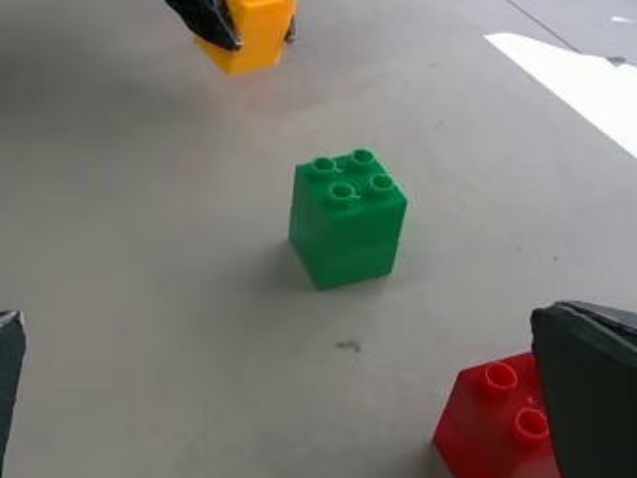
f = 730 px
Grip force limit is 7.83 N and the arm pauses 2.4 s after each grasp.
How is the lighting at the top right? A bright, overexposed patch of light falls on the surface there.
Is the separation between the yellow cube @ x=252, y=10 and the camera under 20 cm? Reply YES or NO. NO
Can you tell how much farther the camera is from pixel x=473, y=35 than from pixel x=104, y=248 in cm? 13 cm
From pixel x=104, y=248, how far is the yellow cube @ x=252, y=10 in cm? 13 cm
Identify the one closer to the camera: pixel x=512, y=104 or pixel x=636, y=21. pixel x=512, y=104
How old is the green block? The photo can't show its age.
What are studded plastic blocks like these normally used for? They are normally snapped together to build things, often as a toy.
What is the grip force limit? 7.83 N
